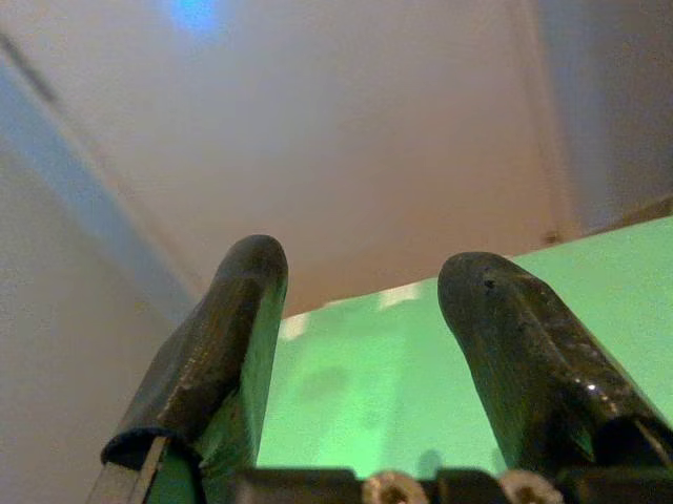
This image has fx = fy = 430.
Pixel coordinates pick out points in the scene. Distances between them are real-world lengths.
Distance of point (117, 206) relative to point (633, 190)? about 1072 millimeters
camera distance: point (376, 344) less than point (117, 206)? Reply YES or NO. YES
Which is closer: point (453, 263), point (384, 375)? point (453, 263)
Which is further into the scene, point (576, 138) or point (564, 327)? point (576, 138)
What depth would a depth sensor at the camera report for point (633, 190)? about 896 millimeters
